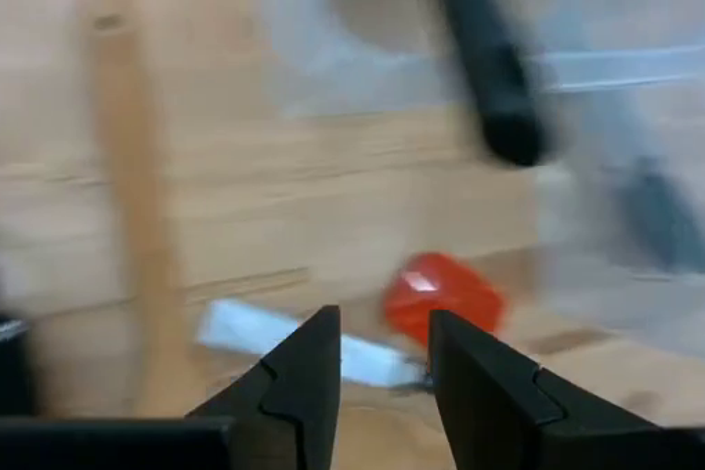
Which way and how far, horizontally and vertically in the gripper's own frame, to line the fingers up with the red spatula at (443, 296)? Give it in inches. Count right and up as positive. (2.4, -3.3)
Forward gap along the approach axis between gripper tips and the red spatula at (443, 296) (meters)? 0.194
